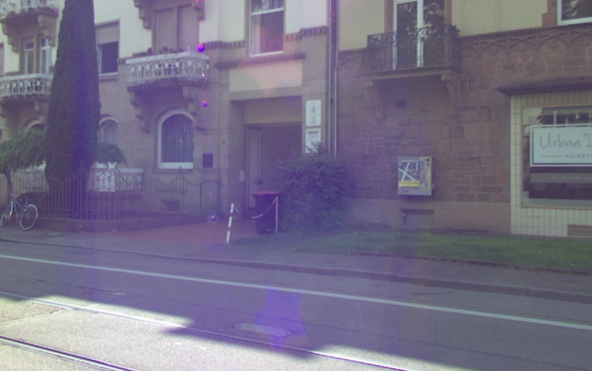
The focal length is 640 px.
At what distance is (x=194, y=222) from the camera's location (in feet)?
64.8

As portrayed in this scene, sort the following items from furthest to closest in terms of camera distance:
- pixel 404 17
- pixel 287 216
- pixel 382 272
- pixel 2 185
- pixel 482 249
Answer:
pixel 2 185
pixel 404 17
pixel 287 216
pixel 482 249
pixel 382 272

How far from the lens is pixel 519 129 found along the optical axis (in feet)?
56.1

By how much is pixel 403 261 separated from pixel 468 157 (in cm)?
644

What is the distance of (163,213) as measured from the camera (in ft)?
73.2

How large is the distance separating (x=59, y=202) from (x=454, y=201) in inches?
428

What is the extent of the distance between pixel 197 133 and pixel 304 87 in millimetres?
4211

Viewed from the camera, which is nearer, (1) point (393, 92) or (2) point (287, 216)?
(2) point (287, 216)

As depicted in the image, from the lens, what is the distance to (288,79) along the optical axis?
2005 centimetres

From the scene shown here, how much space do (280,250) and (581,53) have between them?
345 inches

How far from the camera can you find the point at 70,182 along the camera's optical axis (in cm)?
1741

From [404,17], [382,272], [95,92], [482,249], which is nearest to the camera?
[382,272]

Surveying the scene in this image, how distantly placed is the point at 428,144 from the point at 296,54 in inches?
197

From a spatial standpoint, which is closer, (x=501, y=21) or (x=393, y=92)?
(x=501, y=21)

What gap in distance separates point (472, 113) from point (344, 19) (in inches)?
184

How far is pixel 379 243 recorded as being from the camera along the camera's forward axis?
13.6m

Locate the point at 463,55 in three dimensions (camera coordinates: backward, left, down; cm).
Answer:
(-1771, -435, -335)

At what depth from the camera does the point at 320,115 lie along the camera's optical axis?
19542mm

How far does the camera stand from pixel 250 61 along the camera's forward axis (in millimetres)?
20490

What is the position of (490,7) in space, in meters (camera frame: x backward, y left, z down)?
(-17.43, -4.97, -4.50)

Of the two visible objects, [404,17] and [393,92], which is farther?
[404,17]

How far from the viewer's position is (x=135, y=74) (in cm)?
2230

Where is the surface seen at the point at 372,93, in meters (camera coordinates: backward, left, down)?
(-18.43, -2.07, -2.51)
